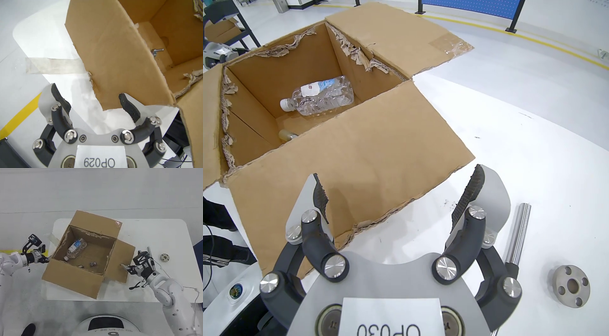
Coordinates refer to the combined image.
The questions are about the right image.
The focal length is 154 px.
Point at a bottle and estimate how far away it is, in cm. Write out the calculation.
Pixel: (320, 95)
Endpoints: (281, 107), (352, 87)
Span in the image = √((352 − 281)² + (107 − 87)²) = 74 px
Real span ≈ 18.0 cm
Depth = focal length × real span ÷ span in the image = 154 × 18.0 ÷ 74 = 37.5 cm
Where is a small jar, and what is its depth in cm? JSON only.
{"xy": [286, 134], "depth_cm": 36.4}
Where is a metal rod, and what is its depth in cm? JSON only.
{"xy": [517, 234], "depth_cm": 23.5}
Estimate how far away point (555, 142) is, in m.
0.306
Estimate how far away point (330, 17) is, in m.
0.303
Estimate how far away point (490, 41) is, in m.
1.720
